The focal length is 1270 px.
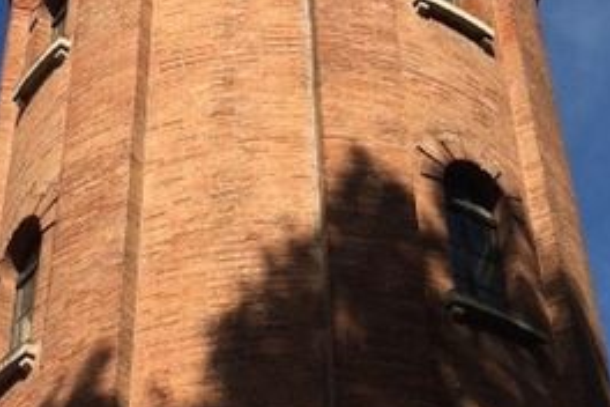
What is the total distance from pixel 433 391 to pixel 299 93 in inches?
117

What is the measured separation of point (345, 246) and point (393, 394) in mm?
1271

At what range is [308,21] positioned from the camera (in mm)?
11318

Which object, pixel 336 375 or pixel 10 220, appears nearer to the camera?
pixel 336 375

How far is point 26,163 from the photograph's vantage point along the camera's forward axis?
41.0 ft

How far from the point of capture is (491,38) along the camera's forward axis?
12.7m

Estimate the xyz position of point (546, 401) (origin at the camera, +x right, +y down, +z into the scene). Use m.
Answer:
(1.93, 1.57, 10.24)

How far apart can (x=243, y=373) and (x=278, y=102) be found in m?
2.60

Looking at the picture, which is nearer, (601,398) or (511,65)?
(601,398)

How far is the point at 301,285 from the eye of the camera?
31.5 feet

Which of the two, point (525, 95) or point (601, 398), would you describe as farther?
point (525, 95)

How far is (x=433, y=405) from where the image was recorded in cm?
915

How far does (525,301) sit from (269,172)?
8.17 feet

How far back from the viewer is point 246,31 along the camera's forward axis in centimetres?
1131

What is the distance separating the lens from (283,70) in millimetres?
11014

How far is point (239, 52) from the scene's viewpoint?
11.2m

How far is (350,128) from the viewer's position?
10.5 m

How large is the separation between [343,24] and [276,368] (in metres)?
3.47

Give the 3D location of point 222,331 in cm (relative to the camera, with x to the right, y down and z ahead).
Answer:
(-61, 94, 947)

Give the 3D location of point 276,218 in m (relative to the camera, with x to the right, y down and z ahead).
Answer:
(-0.23, 0.12, 10.04)

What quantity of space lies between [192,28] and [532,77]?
3.63m
